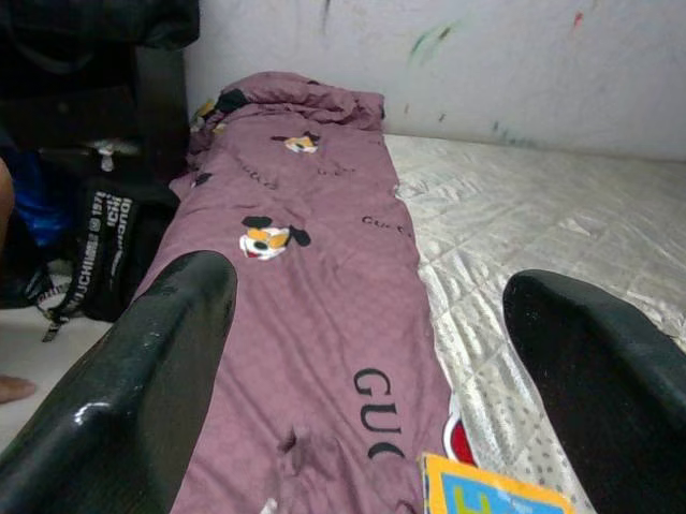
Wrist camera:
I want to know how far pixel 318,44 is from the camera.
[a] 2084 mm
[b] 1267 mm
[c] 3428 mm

b

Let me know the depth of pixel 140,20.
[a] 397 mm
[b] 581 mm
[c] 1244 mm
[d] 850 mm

d

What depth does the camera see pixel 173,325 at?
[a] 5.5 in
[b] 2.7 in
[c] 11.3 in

b

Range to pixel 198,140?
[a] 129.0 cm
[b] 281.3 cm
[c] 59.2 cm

a

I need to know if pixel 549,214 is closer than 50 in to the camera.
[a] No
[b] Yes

b

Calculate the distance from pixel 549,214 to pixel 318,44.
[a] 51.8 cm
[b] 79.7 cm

b

